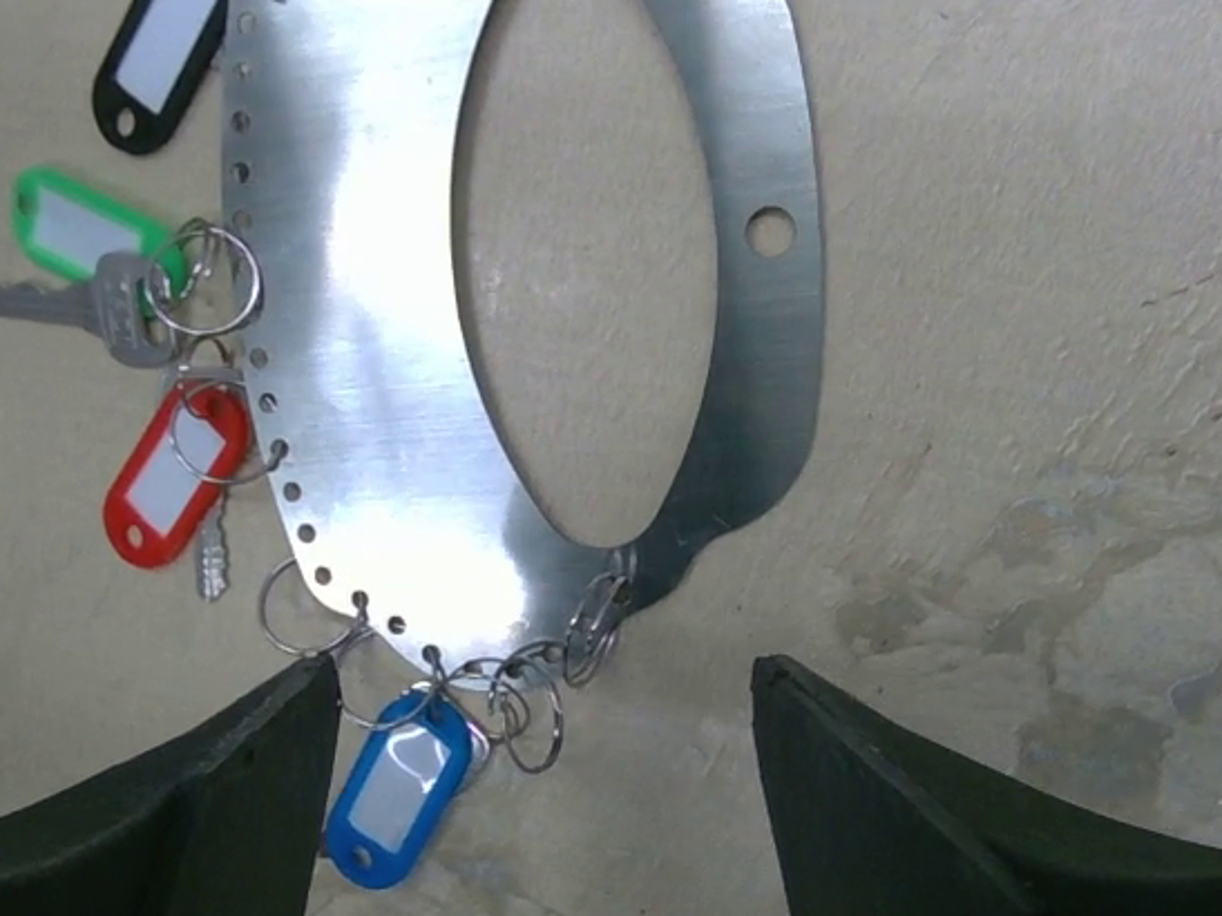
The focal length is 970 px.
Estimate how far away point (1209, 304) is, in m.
0.163
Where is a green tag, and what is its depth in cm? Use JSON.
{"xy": [77, 222], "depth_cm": 21.5}
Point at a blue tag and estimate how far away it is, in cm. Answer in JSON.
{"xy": [412, 762], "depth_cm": 21.0}
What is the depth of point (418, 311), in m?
0.198
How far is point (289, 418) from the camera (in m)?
0.209
